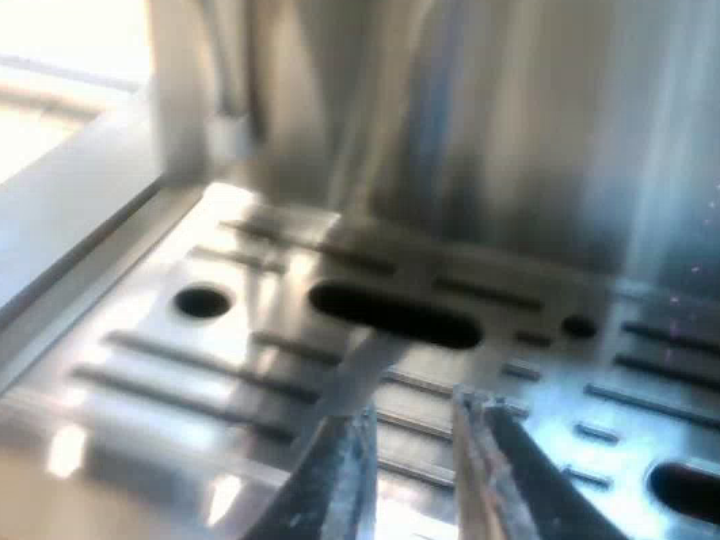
### Is the slotted drip tray at (225, 367) nearer to the point the photo was taken from than the spot at pixel (191, 160)?
A. Yes B. No
A

### Is the spot at pixel (537, 186) nearer to the point the photo was taken from than the spot at pixel (585, 449)?
A. Yes B. No
B

### Is the spot at pixel (194, 314) nearer to the point the photo was taken from than the spot at pixel (11, 456)?
A. No B. Yes
A

### Estimate the distance between the camera and the spot at pixel (315, 403).
A. 61.8cm B. 37.0cm C. 13.3cm D. 22.2cm
D

### Range to the spot at pixel (381, 430)?
A. 21.6cm B. 15.4cm
A

### Measure how far the slotted drip tray at (225, 367) and the spot at pixel (315, 403) are from each other.
A. 1.4cm B. 2.9cm
B

